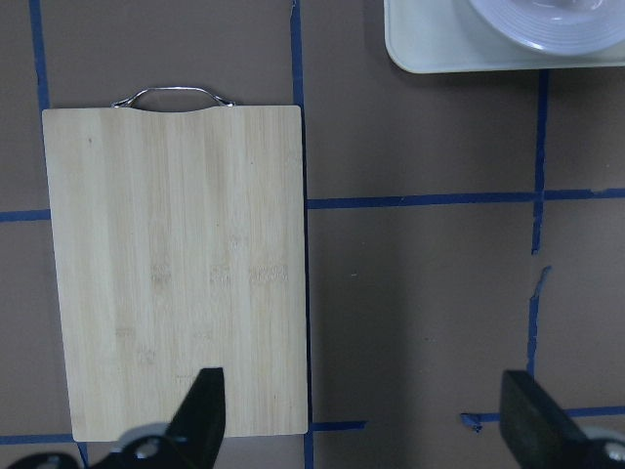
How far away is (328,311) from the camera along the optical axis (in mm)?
463

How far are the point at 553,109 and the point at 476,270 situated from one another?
17.4cm

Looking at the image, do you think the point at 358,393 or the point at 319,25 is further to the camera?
the point at 358,393

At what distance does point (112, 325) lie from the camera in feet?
1.466

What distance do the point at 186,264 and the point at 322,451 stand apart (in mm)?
249

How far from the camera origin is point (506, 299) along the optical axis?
0.464 meters

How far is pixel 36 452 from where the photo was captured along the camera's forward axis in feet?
1.559

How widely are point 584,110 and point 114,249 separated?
0.478 metres

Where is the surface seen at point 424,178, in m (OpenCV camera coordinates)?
(0.106, -0.055, 0.446)

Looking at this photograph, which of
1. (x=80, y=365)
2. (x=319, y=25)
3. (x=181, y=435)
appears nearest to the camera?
(x=181, y=435)

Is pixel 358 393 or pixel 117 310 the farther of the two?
pixel 358 393

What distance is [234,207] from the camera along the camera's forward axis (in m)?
0.434

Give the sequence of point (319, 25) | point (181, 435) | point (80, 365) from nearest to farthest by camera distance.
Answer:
point (181, 435) → point (319, 25) → point (80, 365)

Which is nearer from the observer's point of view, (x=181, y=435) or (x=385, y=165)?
(x=181, y=435)

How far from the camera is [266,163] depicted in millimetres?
429

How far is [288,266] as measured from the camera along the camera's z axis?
0.445 metres

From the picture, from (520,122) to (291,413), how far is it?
372 mm

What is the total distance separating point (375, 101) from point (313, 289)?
0.640 ft

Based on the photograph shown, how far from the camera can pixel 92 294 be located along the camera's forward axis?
44.1cm

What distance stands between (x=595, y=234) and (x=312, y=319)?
0.987 ft

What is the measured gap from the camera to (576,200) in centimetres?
45.3

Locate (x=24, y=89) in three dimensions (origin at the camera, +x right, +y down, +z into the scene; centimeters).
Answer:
(-27.4, -13.5, 42.2)

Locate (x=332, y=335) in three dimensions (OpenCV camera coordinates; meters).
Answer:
(0.016, 0.105, 0.466)
